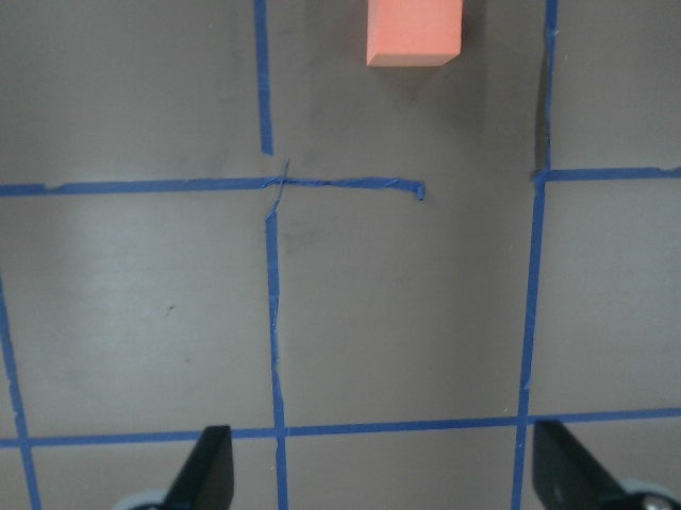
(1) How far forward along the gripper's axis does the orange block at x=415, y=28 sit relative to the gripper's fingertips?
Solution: The orange block at x=415, y=28: 21.1 centimetres.
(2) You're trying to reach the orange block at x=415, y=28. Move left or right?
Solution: Pretty sure it's right.
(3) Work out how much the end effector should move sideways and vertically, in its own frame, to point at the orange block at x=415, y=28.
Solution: It's 3.7 centimetres to the right and 19.9 centimetres up in the gripper's frame.
